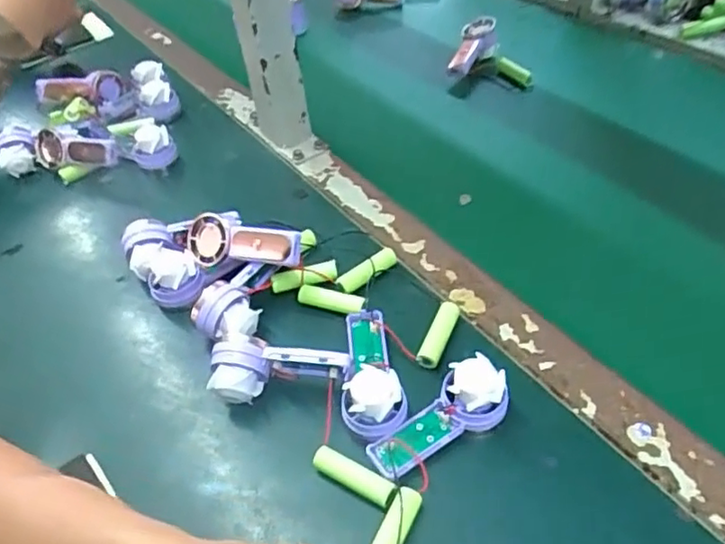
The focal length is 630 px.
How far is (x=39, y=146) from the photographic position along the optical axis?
0.643 metres

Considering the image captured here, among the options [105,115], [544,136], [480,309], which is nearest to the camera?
[480,309]

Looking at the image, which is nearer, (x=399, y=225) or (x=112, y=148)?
(x=399, y=225)

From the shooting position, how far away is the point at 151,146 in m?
0.632

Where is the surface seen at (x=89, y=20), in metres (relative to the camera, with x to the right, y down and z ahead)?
(-0.421, -0.388, 0.973)

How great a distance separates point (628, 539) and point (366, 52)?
69.3 cm

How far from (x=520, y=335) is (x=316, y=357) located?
142mm

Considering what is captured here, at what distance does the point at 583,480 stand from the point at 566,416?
0.042 m

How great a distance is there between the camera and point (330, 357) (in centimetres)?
39.5

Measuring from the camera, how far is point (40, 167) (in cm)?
64.9

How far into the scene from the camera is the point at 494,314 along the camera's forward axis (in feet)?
1.471

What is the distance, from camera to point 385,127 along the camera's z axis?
2.412 feet

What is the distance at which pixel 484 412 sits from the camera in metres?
0.374

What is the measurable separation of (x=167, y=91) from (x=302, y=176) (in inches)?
8.73

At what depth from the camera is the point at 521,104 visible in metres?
0.664

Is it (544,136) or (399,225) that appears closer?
(399,225)

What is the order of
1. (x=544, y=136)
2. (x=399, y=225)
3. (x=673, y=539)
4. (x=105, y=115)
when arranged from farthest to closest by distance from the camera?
(x=105, y=115), (x=544, y=136), (x=399, y=225), (x=673, y=539)

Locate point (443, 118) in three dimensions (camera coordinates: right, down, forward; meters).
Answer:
(0.090, -0.170, 0.698)

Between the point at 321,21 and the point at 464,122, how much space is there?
30.3 cm

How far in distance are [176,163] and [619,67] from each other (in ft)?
1.692

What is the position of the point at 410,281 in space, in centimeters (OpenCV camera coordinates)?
(3.6, 0.7, 47.1)

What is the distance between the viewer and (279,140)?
64.3cm

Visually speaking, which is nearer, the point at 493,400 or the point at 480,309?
the point at 493,400
